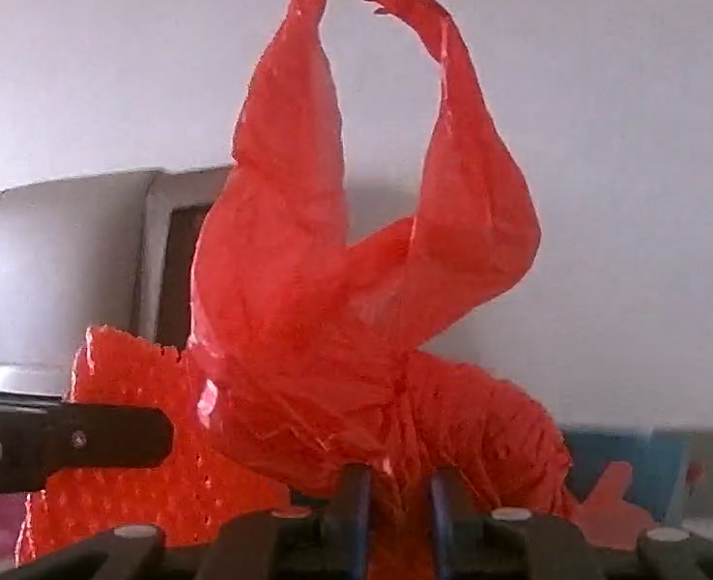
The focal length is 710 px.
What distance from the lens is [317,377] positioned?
0.485ft

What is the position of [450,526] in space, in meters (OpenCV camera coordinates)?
(0.014, 0.035, 0.102)

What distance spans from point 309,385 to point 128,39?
754 mm

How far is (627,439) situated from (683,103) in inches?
11.53

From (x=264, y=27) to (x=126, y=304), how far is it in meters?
0.310

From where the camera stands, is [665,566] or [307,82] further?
[307,82]

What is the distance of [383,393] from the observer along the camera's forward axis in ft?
0.481

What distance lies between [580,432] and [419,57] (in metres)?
0.374

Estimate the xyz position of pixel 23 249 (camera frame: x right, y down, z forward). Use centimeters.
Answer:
(-37.2, -4.6, 74.5)

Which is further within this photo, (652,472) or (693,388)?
(693,388)

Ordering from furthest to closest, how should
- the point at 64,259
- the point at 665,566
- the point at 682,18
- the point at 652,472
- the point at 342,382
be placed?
1. the point at 64,259
2. the point at 682,18
3. the point at 652,472
4. the point at 342,382
5. the point at 665,566

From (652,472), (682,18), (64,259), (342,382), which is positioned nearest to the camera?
(342,382)

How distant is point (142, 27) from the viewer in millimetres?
772

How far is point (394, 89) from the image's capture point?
25.34 inches

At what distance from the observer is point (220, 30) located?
0.722 m

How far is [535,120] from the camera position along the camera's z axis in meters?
0.585

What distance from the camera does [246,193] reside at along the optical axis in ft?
0.522

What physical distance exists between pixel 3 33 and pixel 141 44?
294 mm

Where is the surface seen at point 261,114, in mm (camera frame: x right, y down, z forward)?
(-22, -40, 161)

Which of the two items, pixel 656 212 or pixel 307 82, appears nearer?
pixel 307 82

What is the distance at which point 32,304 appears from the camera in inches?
28.80

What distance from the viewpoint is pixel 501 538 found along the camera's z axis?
0.094 meters

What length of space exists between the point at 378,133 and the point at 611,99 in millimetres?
214
